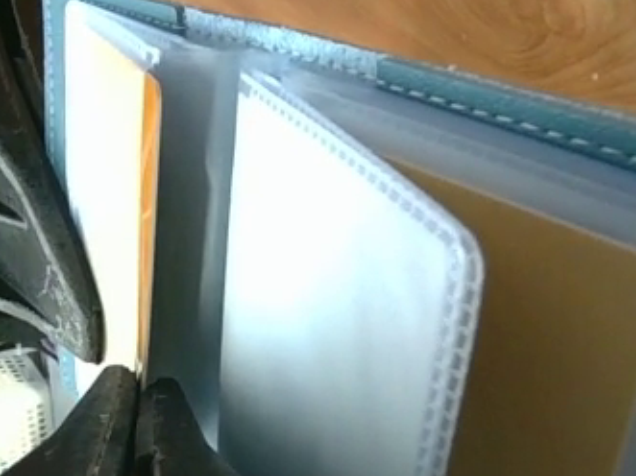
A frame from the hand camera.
Estimate depth: the inner sleeve at column 348, row 311. Measure in cm. Tell me briefly. Answer: Approximately 9.9 cm.
Estimate depth: the surface at column 18, row 210. Measure in cm. Tell me briefly. Answer: Approximately 18.6 cm.
Estimate depth: the surface at column 50, row 267. Measure in cm. Tell me briefly. Answer: Approximately 17.8 cm.
